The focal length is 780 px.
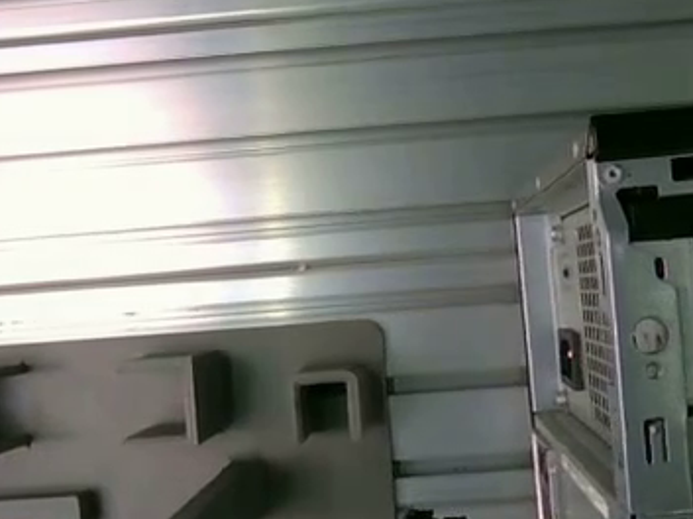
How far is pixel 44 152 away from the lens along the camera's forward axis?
0.389 m

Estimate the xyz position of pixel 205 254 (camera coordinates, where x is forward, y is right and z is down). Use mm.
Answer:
(379, -67, -2)

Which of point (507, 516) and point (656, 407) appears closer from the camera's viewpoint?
point (656, 407)

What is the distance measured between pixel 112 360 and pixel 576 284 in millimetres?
217

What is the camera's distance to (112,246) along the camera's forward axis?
38.4 cm

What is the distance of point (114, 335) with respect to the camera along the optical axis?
382mm

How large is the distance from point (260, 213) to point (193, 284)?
1.84 inches

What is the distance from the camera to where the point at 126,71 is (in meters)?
0.386

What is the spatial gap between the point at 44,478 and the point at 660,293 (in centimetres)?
30.5

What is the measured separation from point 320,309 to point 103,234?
0.111 meters

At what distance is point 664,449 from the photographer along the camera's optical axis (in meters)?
0.188

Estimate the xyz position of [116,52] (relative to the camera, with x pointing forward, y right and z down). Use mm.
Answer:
(387, -109, -99)

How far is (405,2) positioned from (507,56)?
0.054 metres

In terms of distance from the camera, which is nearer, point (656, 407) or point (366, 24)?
point (656, 407)

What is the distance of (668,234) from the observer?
0.193m

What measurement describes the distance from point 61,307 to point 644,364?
28.9 centimetres

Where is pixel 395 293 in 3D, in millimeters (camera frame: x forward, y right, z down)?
(368, 24, 17)

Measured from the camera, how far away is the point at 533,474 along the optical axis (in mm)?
357

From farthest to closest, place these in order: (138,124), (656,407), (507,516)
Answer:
(138,124) → (507,516) → (656,407)

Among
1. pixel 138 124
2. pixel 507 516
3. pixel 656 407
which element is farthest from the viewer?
pixel 138 124

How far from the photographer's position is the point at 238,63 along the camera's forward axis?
0.380 metres

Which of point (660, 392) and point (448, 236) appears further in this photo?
point (448, 236)

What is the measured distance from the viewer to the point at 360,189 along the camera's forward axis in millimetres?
372
